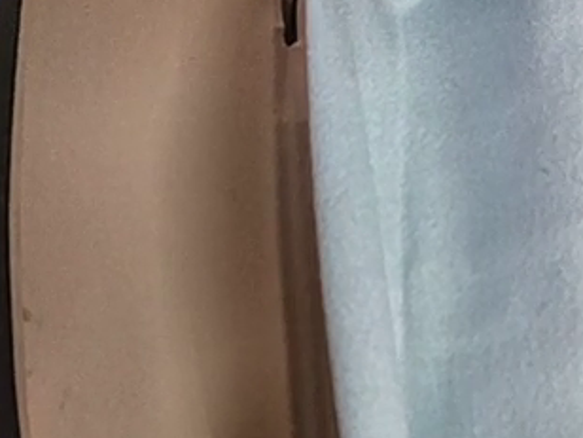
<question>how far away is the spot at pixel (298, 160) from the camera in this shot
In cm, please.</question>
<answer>Approximately 12.2 cm</answer>
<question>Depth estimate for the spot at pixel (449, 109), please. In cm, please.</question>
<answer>Approximately 10.1 cm</answer>
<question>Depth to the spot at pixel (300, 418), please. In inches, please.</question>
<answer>Approximately 4.5 in</answer>
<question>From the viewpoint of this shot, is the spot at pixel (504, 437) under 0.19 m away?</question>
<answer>Yes</answer>
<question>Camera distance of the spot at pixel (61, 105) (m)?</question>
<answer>Approximately 0.090 m</answer>
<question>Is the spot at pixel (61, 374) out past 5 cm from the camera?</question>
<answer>Yes</answer>
